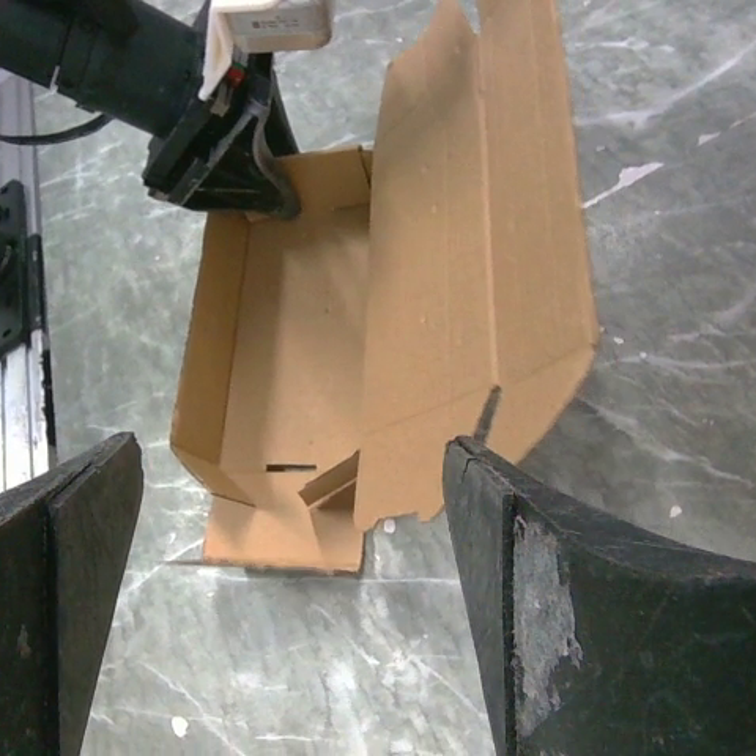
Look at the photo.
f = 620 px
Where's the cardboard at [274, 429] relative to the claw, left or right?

Left for the cardboard at [274, 429].

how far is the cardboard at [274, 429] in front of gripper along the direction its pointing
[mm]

123 millimeters forward.

